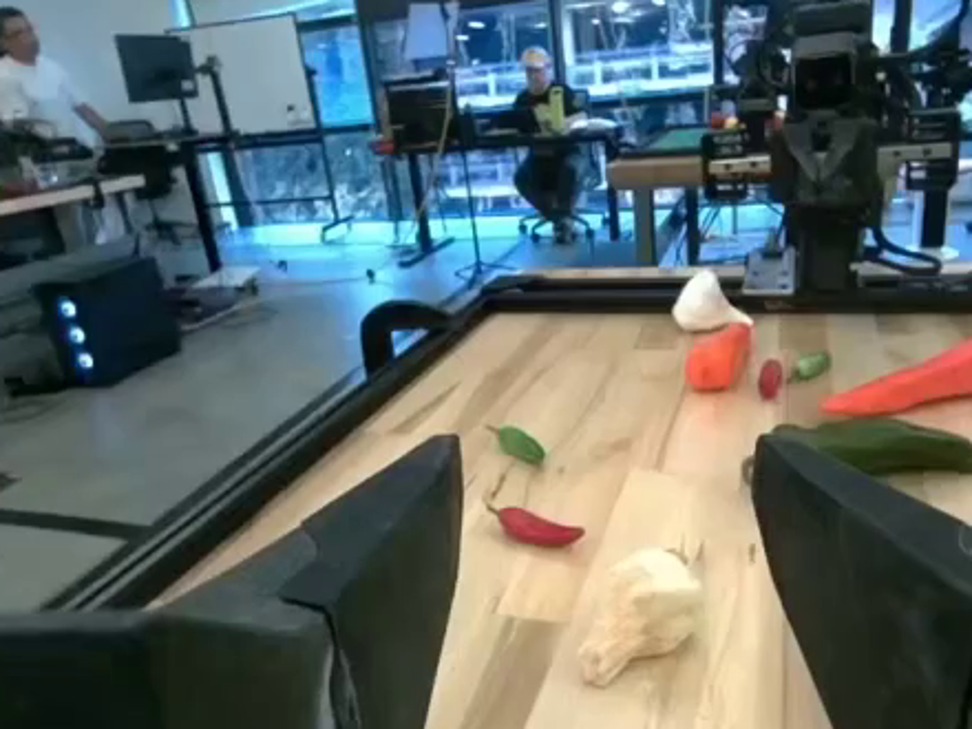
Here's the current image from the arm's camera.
> I'd like to know which is nearer the camera: the carrot located at <968, 372> or the whitish garlic bulb located at <650, 604>.
the whitish garlic bulb
> will need to grip the whitish garlic bulb located at <650, 604>, how wide is it
Round it.
2 inches
> Next, the distance between the whitish garlic bulb located at <650, 604> and the carrot located at <968, 372>. Round it.
13 inches
